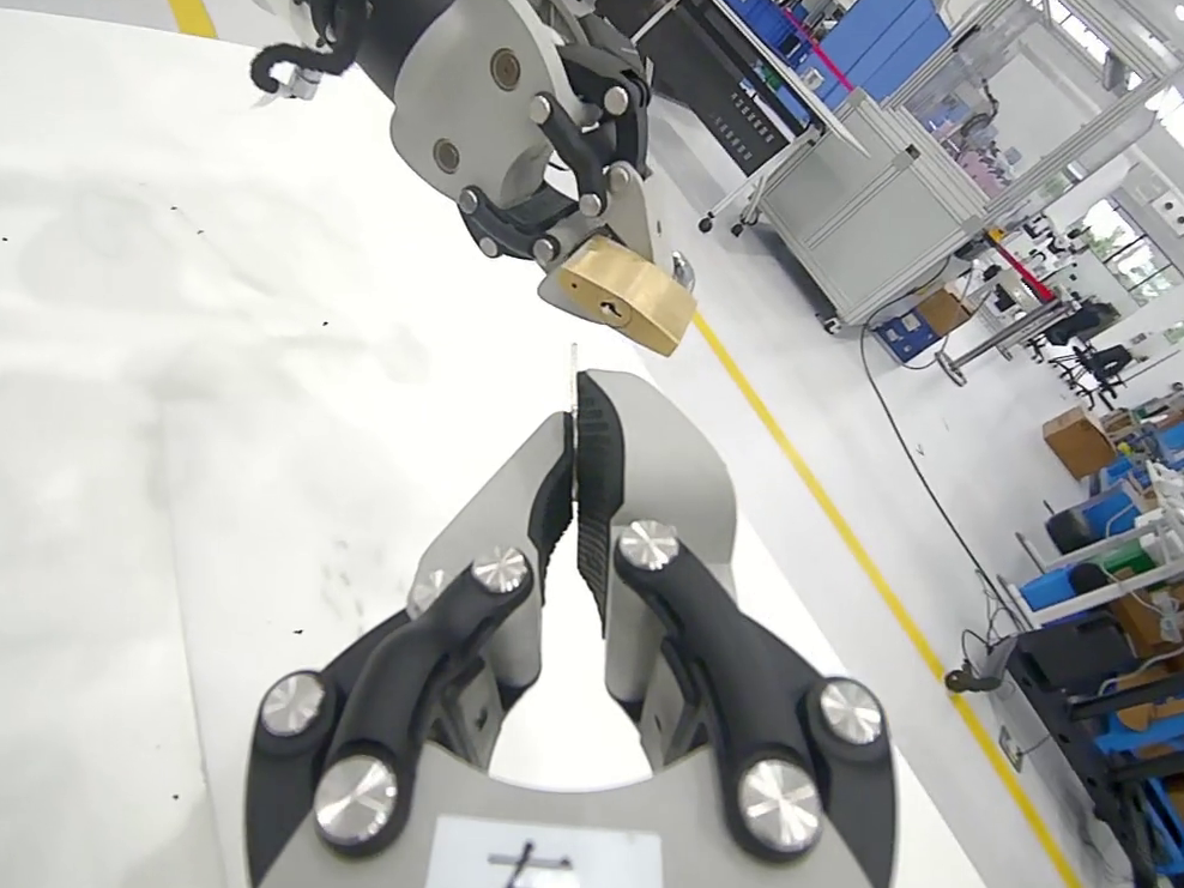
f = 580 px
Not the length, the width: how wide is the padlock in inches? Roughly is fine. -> approximately 1 in
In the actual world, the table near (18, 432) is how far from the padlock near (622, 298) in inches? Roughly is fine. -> approximately 11 in
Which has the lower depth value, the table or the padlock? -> the padlock
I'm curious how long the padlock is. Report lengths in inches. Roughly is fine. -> approximately 2 in
